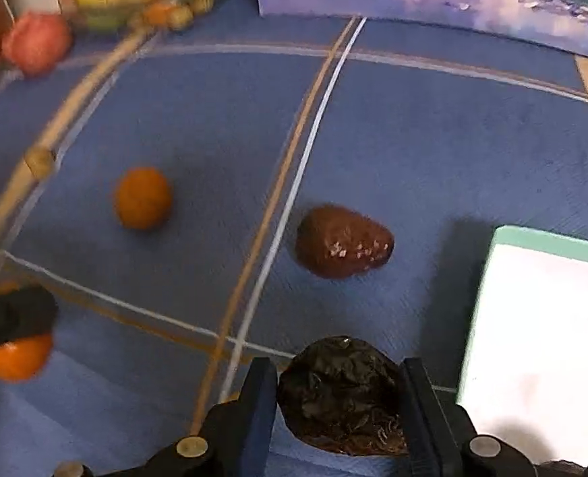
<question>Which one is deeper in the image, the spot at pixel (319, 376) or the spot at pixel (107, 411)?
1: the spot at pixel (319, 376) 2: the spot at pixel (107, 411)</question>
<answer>2: the spot at pixel (107, 411)</answer>
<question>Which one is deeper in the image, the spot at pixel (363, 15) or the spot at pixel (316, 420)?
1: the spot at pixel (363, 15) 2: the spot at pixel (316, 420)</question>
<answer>1: the spot at pixel (363, 15)</answer>
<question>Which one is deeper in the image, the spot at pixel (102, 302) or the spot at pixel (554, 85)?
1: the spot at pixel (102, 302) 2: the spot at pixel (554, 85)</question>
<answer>2: the spot at pixel (554, 85)</answer>
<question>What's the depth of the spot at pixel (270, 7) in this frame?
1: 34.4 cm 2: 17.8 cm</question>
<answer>1: 34.4 cm</answer>
